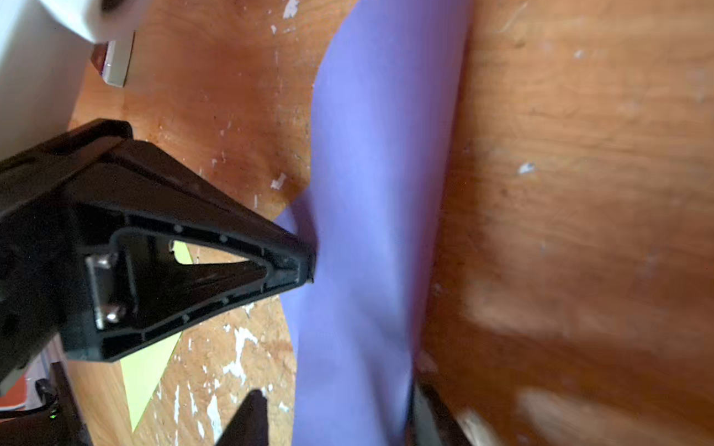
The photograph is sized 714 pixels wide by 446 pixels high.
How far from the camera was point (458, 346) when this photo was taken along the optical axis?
108 mm

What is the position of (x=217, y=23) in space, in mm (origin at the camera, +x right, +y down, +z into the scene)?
(-85, -113, 213)

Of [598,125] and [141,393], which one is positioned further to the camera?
[141,393]

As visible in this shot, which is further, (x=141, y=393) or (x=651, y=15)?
(x=141, y=393)

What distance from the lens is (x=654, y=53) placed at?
80 millimetres

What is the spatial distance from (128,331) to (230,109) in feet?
0.384

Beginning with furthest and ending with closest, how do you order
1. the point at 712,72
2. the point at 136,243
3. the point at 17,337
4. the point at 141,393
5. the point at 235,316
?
1. the point at 141,393
2. the point at 235,316
3. the point at 136,243
4. the point at 17,337
5. the point at 712,72

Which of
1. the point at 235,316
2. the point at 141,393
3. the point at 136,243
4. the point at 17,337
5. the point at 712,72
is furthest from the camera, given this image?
the point at 141,393

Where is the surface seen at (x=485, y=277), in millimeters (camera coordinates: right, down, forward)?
(34, 13, 103)

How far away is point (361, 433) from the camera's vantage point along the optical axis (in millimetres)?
122

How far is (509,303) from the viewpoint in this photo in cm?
9.9

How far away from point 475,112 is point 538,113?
0.017 metres

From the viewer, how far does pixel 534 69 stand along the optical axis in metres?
0.095

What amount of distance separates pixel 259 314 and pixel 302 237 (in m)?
0.046

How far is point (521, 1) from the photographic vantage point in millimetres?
97

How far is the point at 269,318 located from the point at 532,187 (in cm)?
12.0

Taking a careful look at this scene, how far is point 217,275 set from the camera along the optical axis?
0.146m

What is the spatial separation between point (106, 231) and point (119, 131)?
4.5cm

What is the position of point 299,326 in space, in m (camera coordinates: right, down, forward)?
(-0.023, 0.038, 0.150)

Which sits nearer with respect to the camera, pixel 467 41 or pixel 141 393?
pixel 467 41

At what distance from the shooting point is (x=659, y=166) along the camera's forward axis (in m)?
0.079

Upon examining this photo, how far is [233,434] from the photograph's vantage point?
0.255ft

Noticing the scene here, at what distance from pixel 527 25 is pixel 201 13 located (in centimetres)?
21.0
